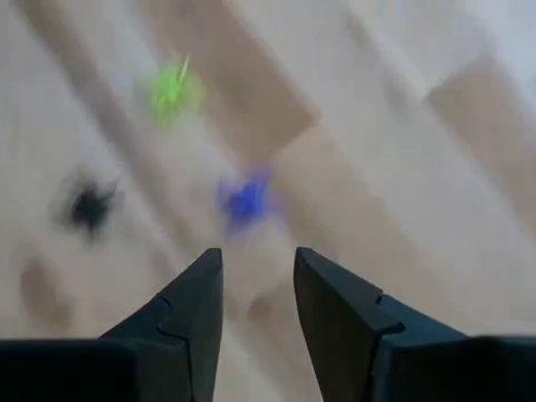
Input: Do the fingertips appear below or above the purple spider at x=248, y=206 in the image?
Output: In the image, the fingertips are below the purple spider at x=248, y=206.
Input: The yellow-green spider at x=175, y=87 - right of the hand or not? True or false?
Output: False
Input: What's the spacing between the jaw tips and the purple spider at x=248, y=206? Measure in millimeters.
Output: 60 millimeters in a straight line.
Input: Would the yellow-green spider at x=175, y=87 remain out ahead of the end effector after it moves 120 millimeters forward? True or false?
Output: False
